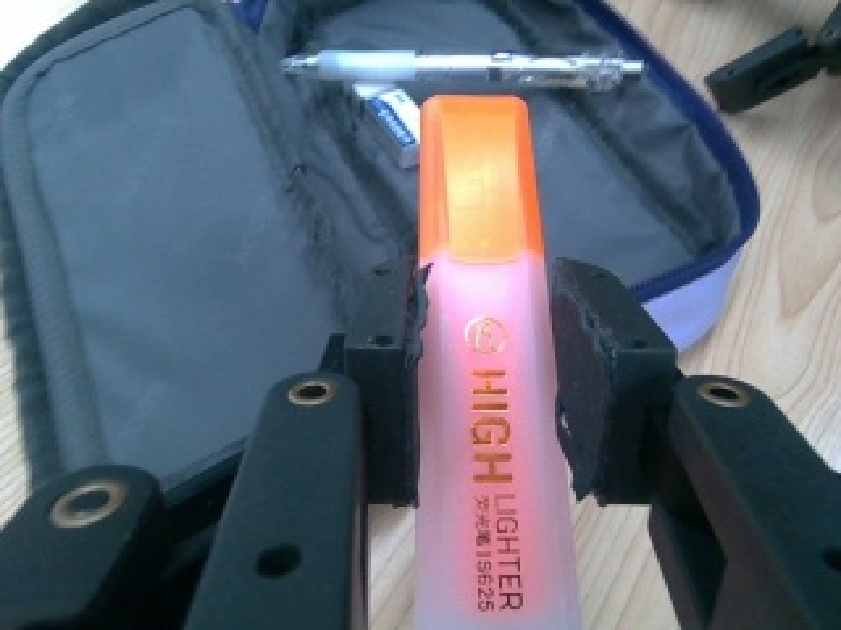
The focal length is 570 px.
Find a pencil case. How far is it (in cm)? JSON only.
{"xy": [206, 198], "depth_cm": 18.3}
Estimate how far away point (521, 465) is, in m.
0.09
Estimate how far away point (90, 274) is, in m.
0.18
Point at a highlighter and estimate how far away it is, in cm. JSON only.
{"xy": [492, 531], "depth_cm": 8.3}
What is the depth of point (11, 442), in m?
0.17
